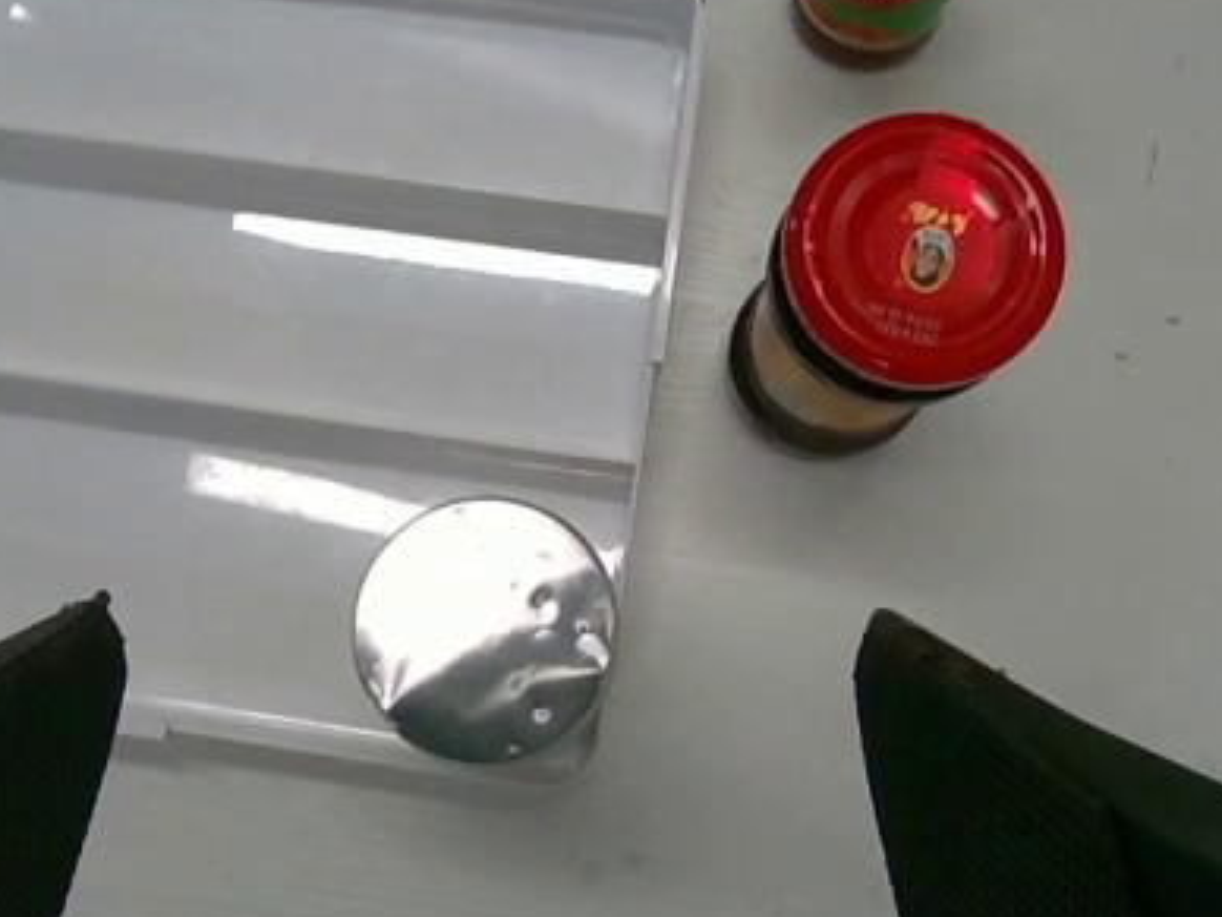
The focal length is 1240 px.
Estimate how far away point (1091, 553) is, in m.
0.410
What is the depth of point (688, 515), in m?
0.417
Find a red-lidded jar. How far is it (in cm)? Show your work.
Position in the image: (918, 269)
Opposite edges: (815, 167), (958, 393)
Size in pixels = sqrt((958 - 815)^2 + (393 - 167)^2) = 267 px
True size ≈ 6.3 cm
Distance = focal length * true size / size in pixels = 1240 * 6.3 / 267 = 29.3 cm
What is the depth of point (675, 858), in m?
0.405
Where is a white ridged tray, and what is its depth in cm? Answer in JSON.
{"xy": [259, 237], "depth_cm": 42.7}
